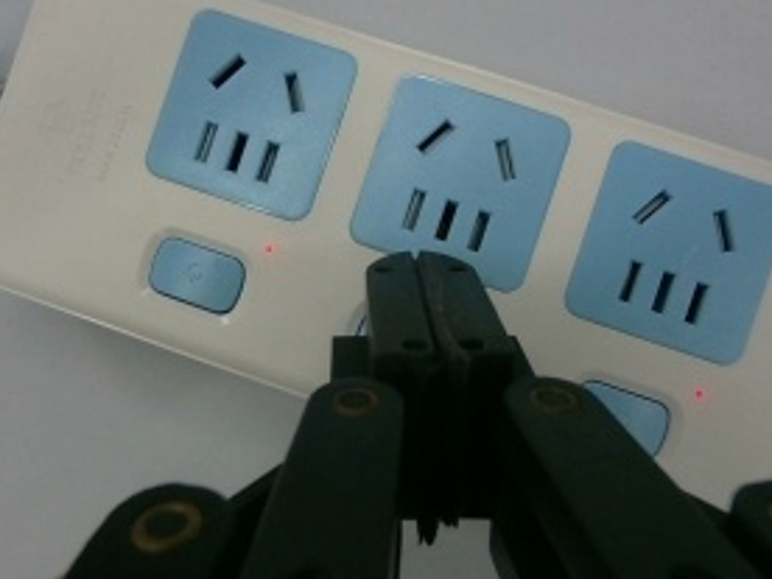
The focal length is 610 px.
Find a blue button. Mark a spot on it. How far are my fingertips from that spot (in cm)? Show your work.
Where the fingertips would meet: at (418, 300), depth ≈ 11.4 cm
Blue button: at (194, 272), depth ≈ 11.7 cm
Forward = object depth - fingertip depth = 11.7 - 11.4 = 0.3 cm
Right of the fingertips ≈ -4.3 cm
Down from the fingertips ≈ -0.5 cm
Straight-line distance = √(forward² + right² + down²) = √(0.3² + (-4.3)² + (-0.5)²) = 4.3 cm
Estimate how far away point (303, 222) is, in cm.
11.5
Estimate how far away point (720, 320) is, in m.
0.111
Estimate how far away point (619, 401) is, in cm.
11.2
